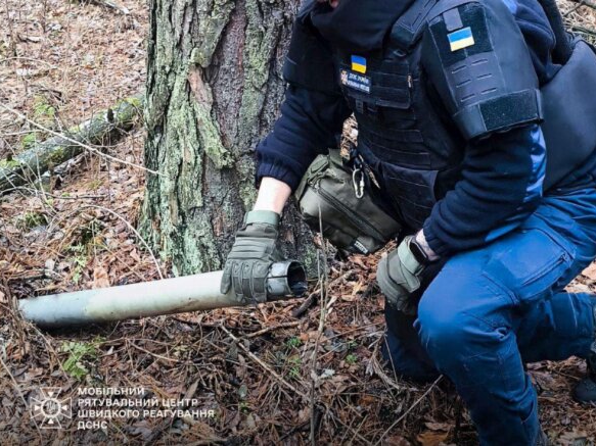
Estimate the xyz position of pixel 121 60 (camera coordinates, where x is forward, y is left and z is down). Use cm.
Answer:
(605, 168, -154)

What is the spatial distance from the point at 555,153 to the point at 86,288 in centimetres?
235

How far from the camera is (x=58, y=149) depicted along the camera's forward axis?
4381 mm

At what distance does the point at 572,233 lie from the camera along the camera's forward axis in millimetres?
2241

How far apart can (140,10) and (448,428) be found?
5815 millimetres

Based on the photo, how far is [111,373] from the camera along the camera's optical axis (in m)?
2.89

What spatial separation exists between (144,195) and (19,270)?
769 millimetres

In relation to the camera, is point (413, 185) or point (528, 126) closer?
point (528, 126)

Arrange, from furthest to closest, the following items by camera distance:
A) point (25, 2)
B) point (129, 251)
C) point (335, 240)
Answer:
point (25, 2) > point (129, 251) > point (335, 240)

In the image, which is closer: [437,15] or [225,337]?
[437,15]

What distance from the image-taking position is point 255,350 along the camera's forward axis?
9.80 ft

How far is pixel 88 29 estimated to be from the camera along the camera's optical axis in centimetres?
663

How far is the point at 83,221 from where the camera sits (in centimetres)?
365

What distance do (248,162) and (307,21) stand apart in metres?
0.89

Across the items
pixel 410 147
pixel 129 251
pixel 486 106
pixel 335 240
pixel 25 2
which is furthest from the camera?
pixel 25 2

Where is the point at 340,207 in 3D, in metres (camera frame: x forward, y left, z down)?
(2.60, -0.18, -0.06)

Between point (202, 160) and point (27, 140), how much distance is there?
7.46ft

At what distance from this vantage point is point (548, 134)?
2143 millimetres

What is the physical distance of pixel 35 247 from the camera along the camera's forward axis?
3536mm

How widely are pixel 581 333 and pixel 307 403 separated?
1188 mm

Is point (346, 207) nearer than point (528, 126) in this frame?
No

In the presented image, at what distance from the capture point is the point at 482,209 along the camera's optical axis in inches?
82.2

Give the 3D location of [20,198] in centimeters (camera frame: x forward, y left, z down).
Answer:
(408, 177, -16)
